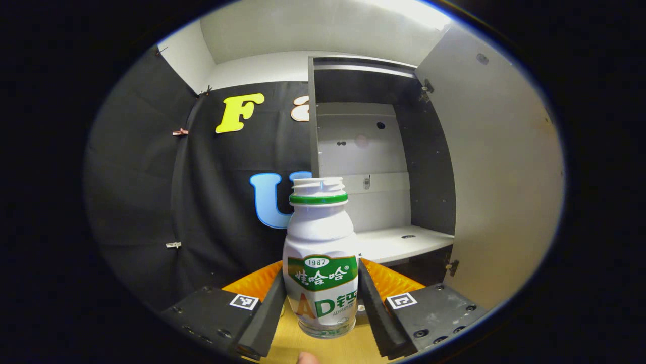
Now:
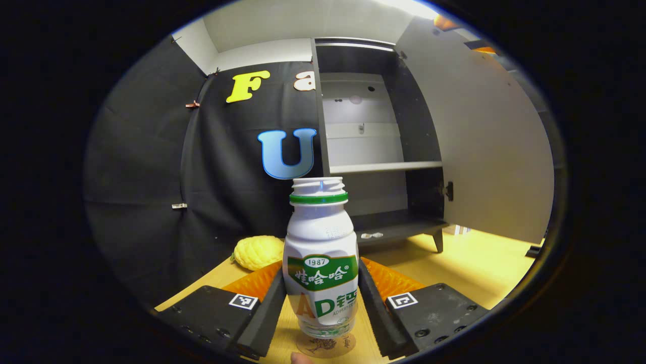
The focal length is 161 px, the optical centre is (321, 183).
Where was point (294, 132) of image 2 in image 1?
[290, 176]
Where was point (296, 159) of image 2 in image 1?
[292, 207]
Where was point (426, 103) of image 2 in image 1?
[450, 162]
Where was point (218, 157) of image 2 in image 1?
[209, 199]
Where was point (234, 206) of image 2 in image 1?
[228, 250]
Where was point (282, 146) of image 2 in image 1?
[276, 192]
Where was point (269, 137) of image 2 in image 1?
[263, 180]
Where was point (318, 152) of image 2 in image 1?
hidden
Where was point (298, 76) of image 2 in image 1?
[295, 101]
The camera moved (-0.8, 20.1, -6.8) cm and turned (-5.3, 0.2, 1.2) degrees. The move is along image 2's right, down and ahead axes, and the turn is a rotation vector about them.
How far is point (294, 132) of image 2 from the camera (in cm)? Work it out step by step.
Same point in image 1: (290, 176)
Lens distortion: too large to triangulate
Depth: about 81.8 cm
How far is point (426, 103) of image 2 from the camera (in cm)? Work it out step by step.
Same point in image 1: (450, 162)
Lens distortion: too large to triangulate
Depth: about 38.7 cm
